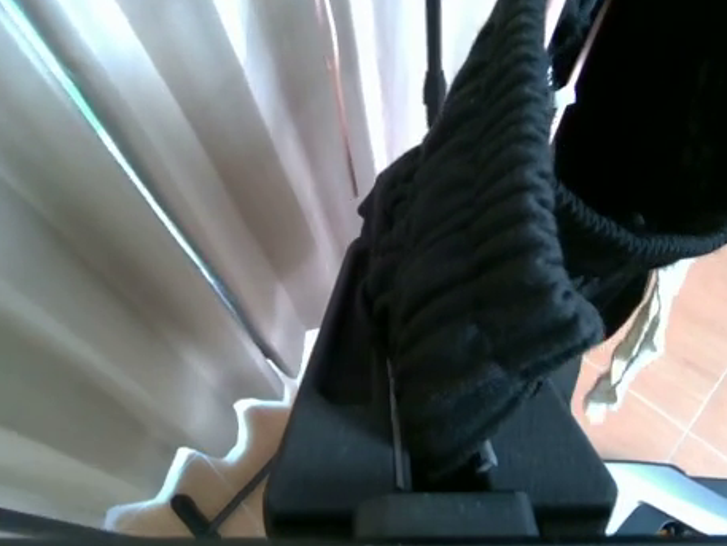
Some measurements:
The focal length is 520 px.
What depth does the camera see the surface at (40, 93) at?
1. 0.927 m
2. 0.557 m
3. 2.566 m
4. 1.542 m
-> 2
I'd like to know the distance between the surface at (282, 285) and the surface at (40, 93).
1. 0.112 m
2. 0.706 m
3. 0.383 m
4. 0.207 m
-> 2
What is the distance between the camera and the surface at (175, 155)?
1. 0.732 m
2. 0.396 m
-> 1
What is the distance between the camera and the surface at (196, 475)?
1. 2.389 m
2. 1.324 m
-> 2
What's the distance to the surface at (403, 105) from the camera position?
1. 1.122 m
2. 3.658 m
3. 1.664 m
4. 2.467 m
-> 1
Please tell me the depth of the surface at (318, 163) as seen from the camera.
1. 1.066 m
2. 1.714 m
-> 1
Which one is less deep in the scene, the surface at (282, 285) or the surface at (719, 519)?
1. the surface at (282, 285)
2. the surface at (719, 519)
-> 2
